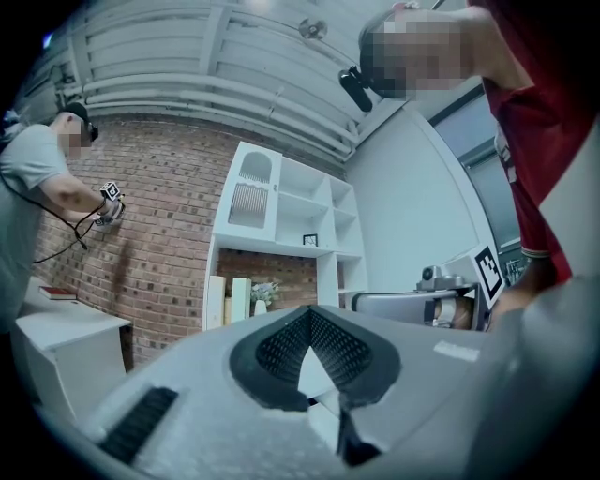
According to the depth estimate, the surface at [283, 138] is 149 cm from the camera.
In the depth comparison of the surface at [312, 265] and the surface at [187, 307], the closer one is the surface at [187, 307].
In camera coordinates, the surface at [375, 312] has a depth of 14 cm.
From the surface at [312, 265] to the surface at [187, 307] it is 95 cm.
